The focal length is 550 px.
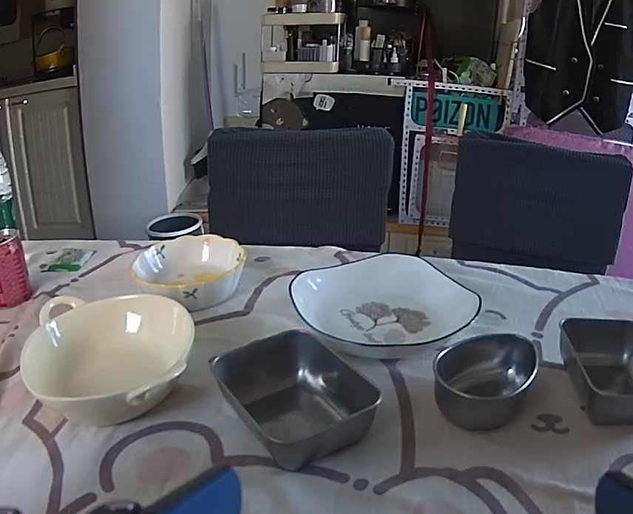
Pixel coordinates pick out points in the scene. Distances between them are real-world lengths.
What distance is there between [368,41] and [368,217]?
1263 mm

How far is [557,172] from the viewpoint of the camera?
3.556ft

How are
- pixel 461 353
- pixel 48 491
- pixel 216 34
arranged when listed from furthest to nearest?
pixel 216 34
pixel 461 353
pixel 48 491

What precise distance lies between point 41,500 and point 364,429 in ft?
0.930

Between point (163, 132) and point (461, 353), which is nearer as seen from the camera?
point (461, 353)

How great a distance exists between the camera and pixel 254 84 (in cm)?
271.3

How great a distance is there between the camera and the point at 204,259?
0.740 meters

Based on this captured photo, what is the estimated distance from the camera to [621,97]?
1.823m

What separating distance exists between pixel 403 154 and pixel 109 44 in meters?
1.389

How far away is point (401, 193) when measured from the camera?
7.478 ft

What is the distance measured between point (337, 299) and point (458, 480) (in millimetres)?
296

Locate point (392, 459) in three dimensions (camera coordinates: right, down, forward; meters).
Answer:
(0.059, 0.164, 0.423)

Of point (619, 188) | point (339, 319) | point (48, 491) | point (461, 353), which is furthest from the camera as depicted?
point (619, 188)

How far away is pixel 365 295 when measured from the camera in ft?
2.176

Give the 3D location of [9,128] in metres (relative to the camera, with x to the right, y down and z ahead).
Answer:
(-1.597, -0.710, 2.476)

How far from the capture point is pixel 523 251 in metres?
1.183

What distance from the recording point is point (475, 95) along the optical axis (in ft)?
6.713

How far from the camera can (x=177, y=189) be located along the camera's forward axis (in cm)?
255.1

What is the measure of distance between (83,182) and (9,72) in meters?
1.054

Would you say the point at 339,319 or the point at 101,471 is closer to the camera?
the point at 101,471

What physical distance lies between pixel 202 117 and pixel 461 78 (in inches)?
51.44

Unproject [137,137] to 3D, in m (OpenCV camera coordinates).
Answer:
(-0.814, -0.550, 2.364)
